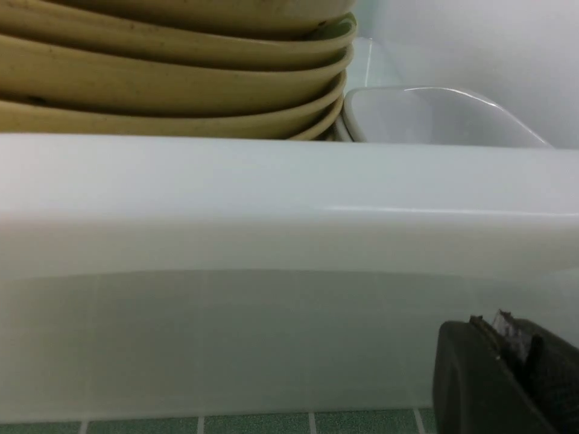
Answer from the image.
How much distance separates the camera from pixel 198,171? ~0.130 meters
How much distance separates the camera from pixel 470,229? ~0.129 meters
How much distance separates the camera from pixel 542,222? ~0.131 meters
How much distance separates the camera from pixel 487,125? ~0.305 meters
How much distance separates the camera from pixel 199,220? ~0.122 meters
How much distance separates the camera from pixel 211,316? ~0.157 meters
